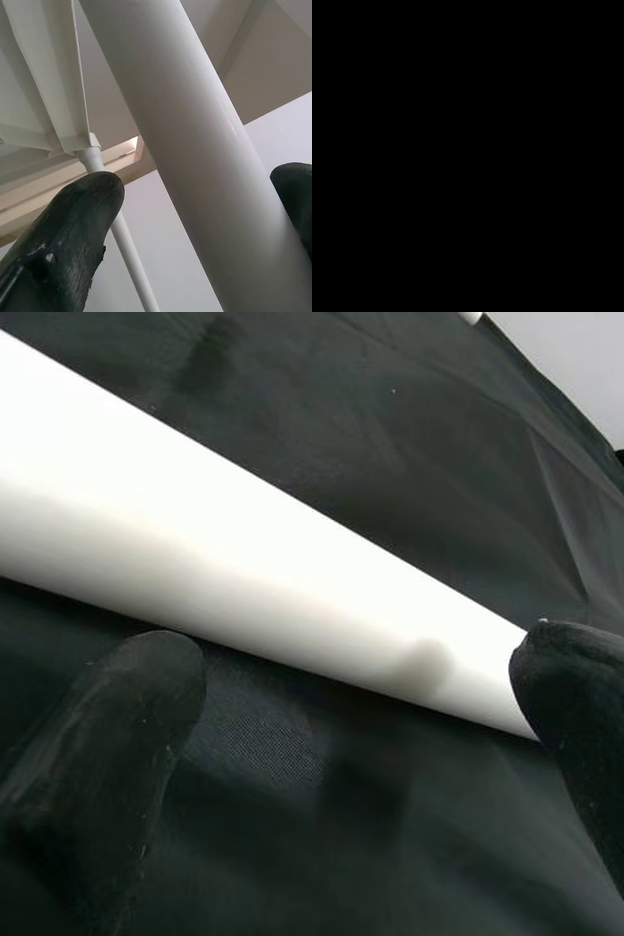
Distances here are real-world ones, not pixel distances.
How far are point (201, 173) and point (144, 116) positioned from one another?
23 millimetres

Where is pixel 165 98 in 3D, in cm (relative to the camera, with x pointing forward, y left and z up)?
(7.2, -0.3, 1.6)

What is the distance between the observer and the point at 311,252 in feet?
0.22

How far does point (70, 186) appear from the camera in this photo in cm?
8.0

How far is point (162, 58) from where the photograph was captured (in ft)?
0.24

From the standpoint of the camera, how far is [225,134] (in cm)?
7.1

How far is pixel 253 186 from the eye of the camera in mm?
71

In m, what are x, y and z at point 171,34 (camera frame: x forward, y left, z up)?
(0.073, -0.005, 0.034)

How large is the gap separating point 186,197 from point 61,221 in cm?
3.2

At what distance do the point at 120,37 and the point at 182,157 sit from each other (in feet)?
0.12

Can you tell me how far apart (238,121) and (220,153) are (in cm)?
1.5

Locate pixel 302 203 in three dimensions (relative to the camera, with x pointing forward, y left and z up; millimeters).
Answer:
(70, -41, -13)

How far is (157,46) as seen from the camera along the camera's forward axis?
2.85 inches

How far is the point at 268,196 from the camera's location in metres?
0.07

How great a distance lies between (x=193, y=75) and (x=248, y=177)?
0.106ft

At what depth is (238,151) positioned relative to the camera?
0.235 feet

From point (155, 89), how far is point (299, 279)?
62mm

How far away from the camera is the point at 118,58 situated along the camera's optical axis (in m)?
0.08
